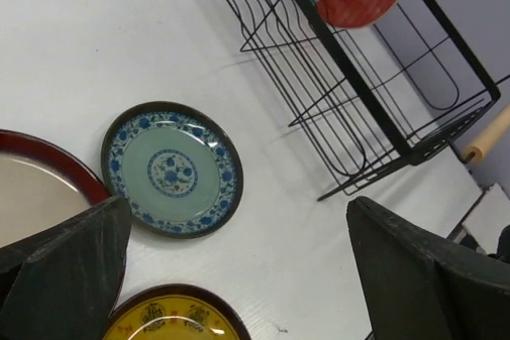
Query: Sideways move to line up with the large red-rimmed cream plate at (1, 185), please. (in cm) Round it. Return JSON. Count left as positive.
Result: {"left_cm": 20}
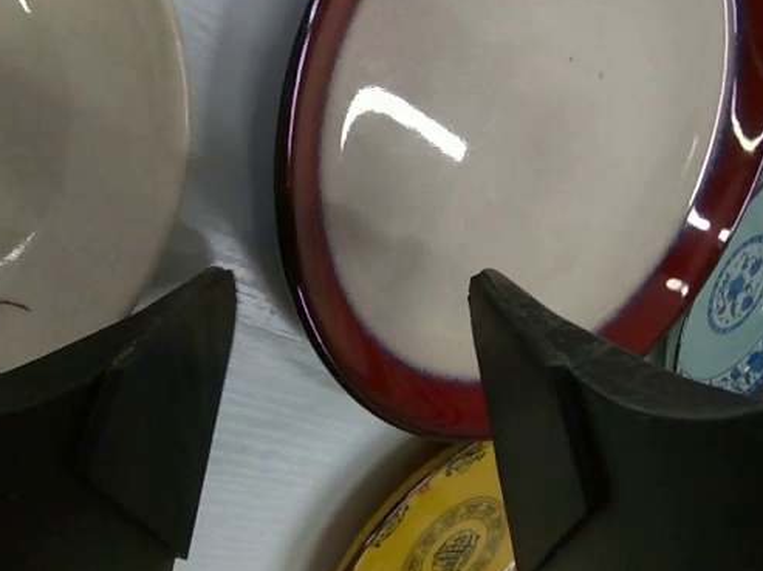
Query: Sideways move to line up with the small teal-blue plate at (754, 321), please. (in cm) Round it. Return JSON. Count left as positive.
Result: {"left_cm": -21}
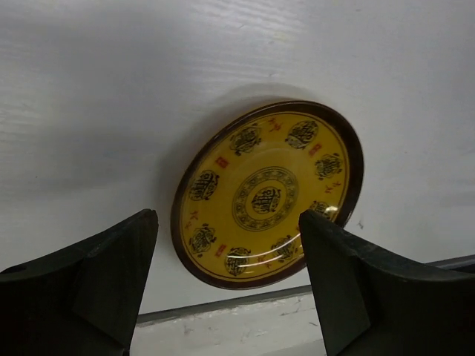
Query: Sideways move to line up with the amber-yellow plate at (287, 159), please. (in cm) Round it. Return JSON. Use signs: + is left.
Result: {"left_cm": -4}
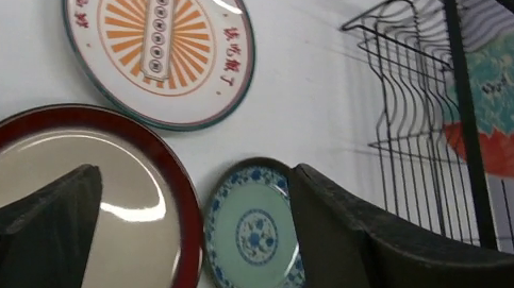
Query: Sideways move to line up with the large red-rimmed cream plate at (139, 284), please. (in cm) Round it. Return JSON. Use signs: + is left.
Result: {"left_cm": 5}
